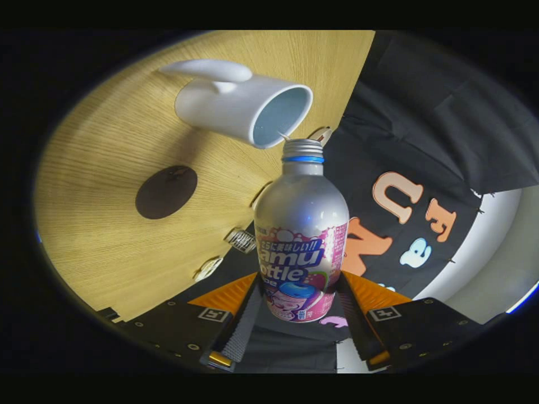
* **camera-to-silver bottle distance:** 10.0 centimeters.
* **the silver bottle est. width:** 5.7 centimeters.
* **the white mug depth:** 9.9 centimeters.
